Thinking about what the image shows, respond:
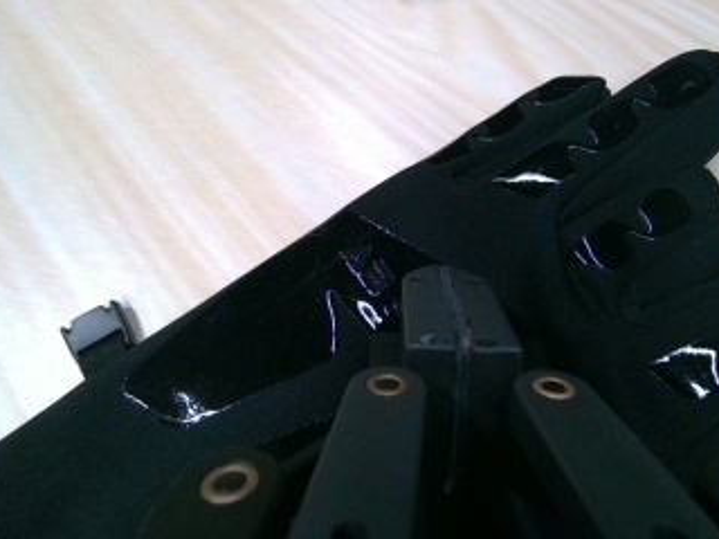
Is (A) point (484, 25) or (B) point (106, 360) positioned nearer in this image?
(B) point (106, 360)

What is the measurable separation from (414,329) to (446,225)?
39 millimetres

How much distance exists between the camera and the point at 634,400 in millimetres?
89

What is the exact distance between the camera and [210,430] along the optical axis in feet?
0.302

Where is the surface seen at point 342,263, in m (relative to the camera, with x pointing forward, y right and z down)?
(0.106, -0.003, -0.001)

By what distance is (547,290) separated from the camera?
0.099m

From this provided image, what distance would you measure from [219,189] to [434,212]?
6.5cm

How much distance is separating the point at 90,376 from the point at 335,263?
53 millimetres

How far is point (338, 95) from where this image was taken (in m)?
0.152

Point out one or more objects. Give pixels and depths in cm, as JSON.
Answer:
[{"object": "glove", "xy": [594, 203], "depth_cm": 11.3}]

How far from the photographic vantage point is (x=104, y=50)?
0.166 meters

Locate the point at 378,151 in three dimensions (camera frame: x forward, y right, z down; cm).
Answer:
(14.3, 0.6, -3.5)

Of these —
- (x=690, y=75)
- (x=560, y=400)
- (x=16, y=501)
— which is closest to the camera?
(x=560, y=400)

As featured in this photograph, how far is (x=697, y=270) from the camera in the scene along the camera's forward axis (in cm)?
10.0

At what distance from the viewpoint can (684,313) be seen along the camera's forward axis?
9.4 cm

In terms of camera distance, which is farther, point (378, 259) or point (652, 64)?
point (652, 64)

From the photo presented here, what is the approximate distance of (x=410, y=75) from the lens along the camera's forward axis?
15.3 cm
